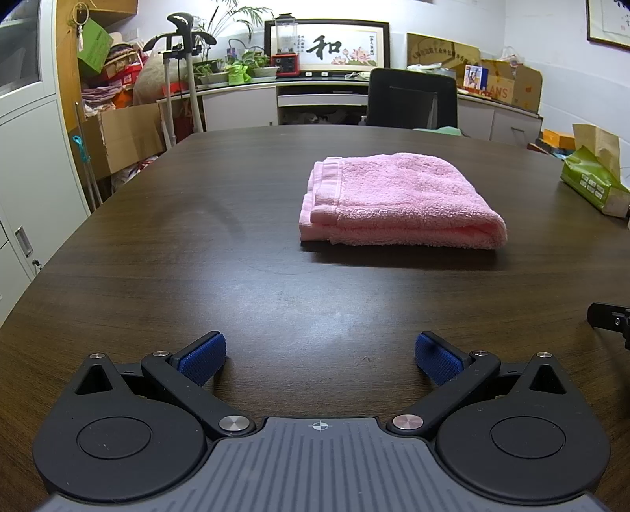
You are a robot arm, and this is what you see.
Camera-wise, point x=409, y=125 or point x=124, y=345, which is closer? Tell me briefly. Point x=124, y=345 sits closer.
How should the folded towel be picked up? Grip it gently through all its layers and lift it straight up so it stays folded.
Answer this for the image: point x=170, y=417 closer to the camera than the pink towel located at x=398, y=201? Yes
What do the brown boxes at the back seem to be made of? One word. Cardboard
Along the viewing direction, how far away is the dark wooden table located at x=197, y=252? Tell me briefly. Roughly 227 millimeters.
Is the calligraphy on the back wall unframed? No, it's in a dark frame.
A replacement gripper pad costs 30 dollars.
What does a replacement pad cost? 30 dollars
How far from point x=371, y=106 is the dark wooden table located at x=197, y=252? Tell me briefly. approx 1315 millimeters
